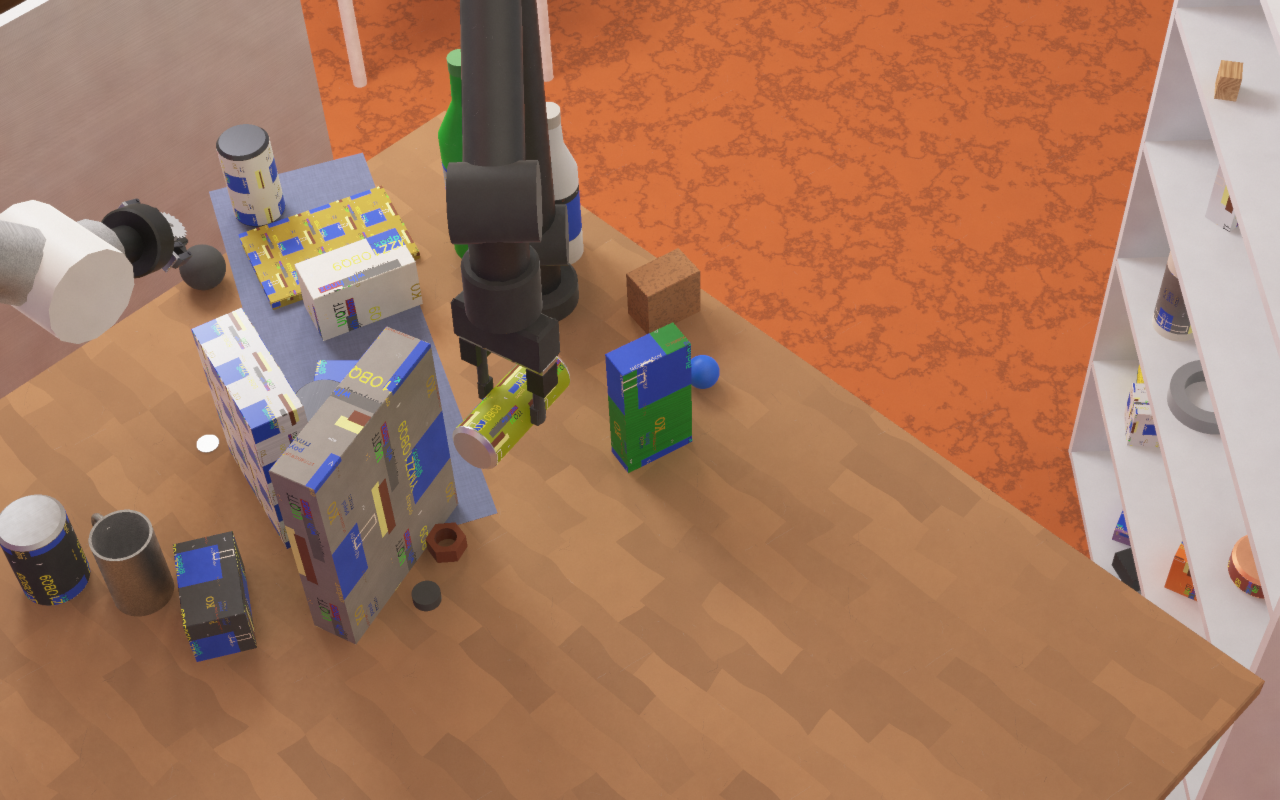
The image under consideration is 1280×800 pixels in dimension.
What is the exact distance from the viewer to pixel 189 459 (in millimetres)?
2156

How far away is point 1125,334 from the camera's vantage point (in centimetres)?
291.2

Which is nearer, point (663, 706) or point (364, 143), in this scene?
point (663, 706)

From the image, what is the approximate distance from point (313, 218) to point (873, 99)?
1658mm

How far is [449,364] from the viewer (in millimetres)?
2237

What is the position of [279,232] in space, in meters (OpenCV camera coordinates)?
(-0.456, -0.212, 2.371)

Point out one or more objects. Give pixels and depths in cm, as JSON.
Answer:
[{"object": "can", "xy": [250, 174], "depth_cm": 232.4}]

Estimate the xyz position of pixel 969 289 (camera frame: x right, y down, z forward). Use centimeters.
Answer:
(59.8, -20.1, 340.2)

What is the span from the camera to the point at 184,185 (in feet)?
8.922

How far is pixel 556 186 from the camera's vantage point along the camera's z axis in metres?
2.230

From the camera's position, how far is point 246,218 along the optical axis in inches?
93.81

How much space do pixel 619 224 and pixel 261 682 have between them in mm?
1731

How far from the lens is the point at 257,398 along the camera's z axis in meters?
1.935

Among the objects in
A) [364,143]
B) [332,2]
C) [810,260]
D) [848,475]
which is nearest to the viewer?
[848,475]

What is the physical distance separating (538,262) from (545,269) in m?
0.523

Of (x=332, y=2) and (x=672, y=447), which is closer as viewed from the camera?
(x=672, y=447)

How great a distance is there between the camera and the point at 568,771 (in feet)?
6.182

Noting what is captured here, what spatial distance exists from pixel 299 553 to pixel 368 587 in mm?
101
